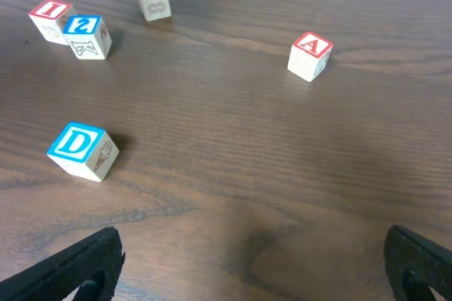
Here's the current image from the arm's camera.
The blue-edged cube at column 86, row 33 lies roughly 0.26 m from the fingertips.
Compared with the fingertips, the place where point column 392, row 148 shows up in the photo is higher.
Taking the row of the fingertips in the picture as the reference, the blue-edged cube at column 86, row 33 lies above it.
